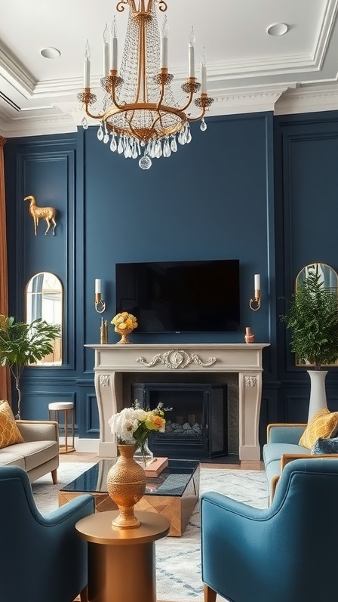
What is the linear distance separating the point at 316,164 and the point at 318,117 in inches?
19.3

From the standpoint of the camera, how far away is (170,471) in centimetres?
394

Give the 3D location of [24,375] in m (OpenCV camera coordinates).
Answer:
(-1.65, 0.85, 6.57)

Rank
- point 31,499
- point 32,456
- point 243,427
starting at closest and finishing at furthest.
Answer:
point 31,499, point 32,456, point 243,427

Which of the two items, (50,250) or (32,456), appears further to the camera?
(50,250)

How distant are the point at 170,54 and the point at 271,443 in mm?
3669

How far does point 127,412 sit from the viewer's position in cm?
245

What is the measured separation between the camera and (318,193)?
6.11 meters

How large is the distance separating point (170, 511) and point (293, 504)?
1.57 metres

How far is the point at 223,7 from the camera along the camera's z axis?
15.4 ft

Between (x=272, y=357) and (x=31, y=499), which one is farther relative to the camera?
(x=272, y=357)

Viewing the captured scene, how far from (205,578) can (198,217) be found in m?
4.28

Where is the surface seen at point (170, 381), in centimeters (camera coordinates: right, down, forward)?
(2, 84, 604)

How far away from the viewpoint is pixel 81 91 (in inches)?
237

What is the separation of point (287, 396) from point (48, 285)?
9.63ft

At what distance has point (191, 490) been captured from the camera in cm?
382

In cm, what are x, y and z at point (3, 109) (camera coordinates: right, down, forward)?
(-183, -211, 640)

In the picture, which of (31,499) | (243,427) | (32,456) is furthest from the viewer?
(243,427)

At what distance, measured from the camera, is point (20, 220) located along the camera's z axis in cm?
673

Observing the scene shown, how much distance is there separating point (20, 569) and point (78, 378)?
4.37 m

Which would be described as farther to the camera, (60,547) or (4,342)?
(4,342)

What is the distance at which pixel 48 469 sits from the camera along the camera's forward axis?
4.61 metres

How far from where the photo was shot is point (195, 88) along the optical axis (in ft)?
10.5
